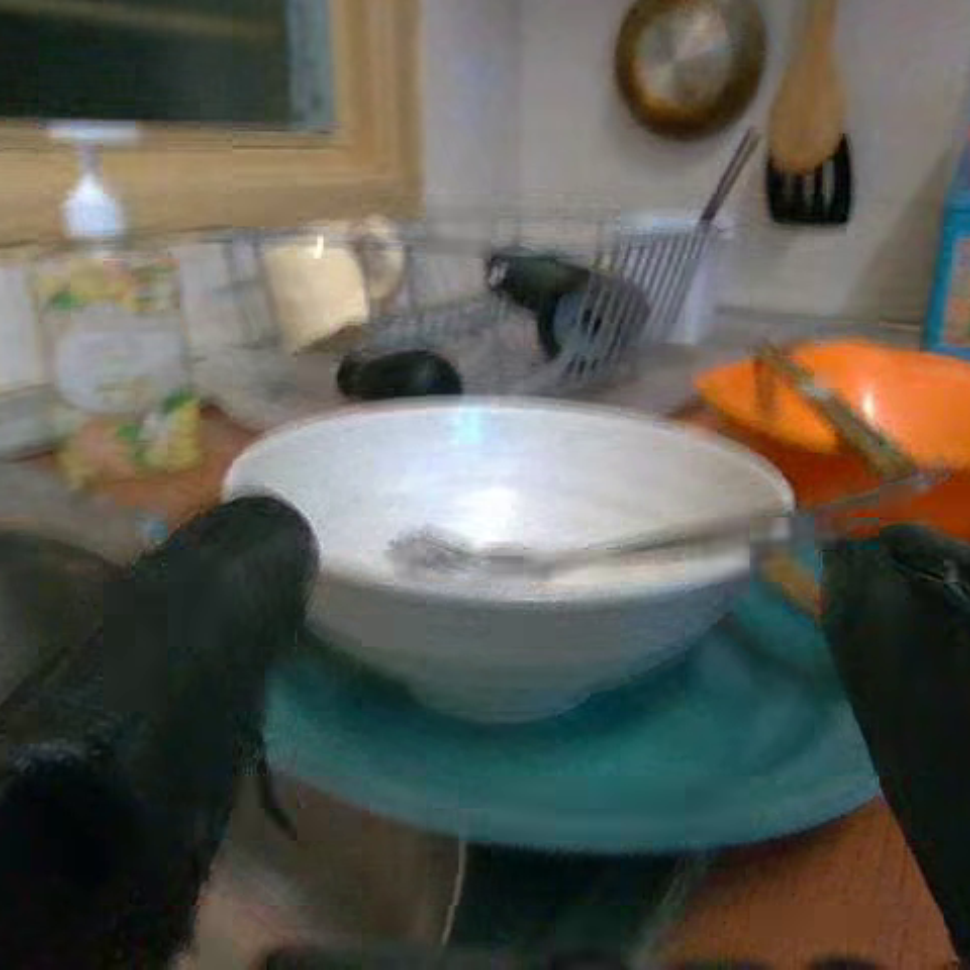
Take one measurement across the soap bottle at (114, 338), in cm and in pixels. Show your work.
Real span ≈ 18.3 cm
Opposite edges: (80, 124), (136, 475)
Span in the image = √((136 - 80)² + (475 - 124)²) = 355 px
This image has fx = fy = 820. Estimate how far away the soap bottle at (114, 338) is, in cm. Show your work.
Distance = focal length × real span / span in the image = 820 × 18.3 / 355 = 42.3 cm
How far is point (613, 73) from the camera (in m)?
0.793
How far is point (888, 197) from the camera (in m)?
0.715
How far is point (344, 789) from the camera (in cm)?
16.6
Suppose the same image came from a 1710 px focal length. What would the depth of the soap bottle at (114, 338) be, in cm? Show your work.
Distance = focal length × real span / span in the image = 1710 × 18.3 / 355 = 88.1 cm
